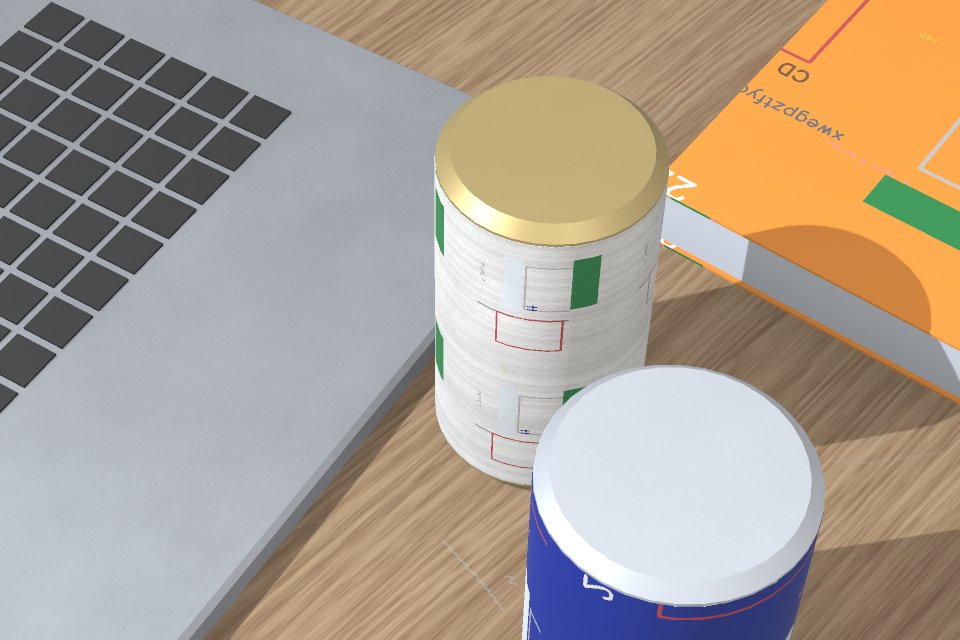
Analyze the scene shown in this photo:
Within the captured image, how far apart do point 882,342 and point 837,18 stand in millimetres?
142

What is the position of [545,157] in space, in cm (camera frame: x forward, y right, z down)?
(55.0, 1.8, -4.5)

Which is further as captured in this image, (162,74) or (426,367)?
(162,74)

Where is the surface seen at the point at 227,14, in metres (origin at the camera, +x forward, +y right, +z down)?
(0.750, -0.096, -0.116)

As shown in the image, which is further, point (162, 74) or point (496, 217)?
point (162, 74)

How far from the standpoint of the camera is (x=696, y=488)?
0.494 m

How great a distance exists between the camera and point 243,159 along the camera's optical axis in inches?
27.54

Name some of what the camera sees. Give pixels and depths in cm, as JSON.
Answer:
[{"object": "can", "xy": [540, 259], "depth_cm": 53.9}]

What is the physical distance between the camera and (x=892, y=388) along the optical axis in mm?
655

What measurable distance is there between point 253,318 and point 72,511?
0.302ft

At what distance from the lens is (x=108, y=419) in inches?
24.66

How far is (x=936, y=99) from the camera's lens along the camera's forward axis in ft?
2.319

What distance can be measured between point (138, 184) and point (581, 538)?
10.71 inches

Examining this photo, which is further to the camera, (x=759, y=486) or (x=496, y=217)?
(x=496, y=217)

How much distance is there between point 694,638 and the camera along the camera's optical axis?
1.604 feet

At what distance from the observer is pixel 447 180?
0.547 m

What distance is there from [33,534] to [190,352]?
0.082 metres

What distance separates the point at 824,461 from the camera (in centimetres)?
63.5
